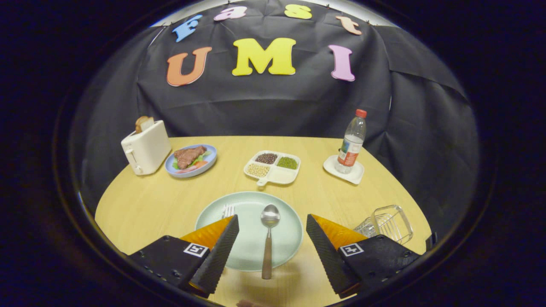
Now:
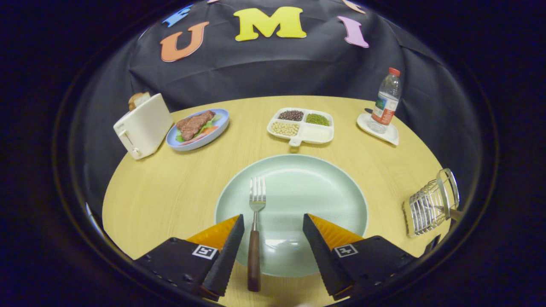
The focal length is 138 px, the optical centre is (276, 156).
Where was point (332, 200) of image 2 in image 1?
[280, 227]
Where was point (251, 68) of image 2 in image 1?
[243, 106]
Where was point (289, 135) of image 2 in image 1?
[259, 176]
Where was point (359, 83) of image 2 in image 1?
[341, 121]
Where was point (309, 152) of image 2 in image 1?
[272, 190]
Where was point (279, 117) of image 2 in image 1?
[256, 159]
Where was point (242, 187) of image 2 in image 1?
[217, 210]
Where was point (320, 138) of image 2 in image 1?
[284, 180]
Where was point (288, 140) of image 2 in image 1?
[257, 180]
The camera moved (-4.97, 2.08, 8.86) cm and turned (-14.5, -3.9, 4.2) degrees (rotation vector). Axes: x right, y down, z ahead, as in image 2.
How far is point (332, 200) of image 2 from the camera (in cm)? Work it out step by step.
Same point in image 1: (280, 227)
Lens distortion: too large to triangulate
Estimated depth ≈ 18.4 cm
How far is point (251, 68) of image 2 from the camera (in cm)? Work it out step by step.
Same point in image 1: (243, 106)
Lens distortion: too large to triangulate
Estimated depth ≈ 53.4 cm
